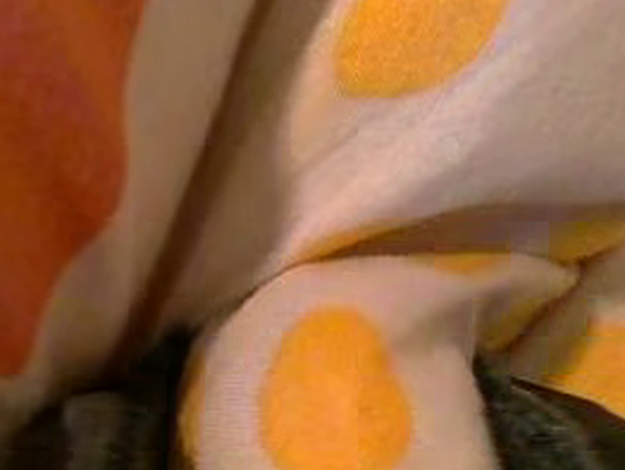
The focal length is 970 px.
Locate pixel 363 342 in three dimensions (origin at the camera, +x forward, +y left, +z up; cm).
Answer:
(7.8, -0.4, -0.9)

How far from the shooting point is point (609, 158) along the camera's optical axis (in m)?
0.090

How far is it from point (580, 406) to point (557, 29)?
0.106 ft

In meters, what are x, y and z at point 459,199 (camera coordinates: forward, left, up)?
(0.086, -0.013, 0.003)

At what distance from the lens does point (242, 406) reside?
0.074 m

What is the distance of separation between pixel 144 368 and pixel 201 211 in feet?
0.049

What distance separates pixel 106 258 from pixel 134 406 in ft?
0.041

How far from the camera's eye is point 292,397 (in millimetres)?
74

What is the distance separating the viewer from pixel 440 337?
0.082 meters

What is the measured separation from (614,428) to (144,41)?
5.1cm

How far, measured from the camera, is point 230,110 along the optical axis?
85 mm

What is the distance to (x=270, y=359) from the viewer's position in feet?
0.253

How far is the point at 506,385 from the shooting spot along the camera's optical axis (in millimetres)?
82

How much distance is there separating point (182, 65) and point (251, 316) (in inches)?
0.90

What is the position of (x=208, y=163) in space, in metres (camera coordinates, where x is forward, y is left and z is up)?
(0.086, 0.010, 0.006)

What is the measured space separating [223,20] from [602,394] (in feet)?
0.183

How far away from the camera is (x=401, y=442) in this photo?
73mm

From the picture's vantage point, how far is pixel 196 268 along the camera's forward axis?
0.281ft
